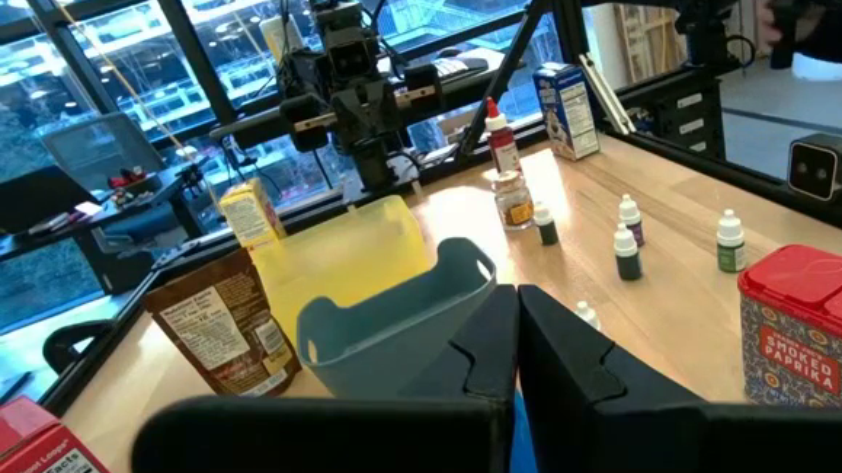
Which thirds line would the red carton near [835, 313] have to cross the centre of the frame to reach: left or right?
=> left
If horizontal pixel positions are counted from the image's right edge, is the brown packet near [208, 307]'s value smaller or larger than the gripper's?
=> larger
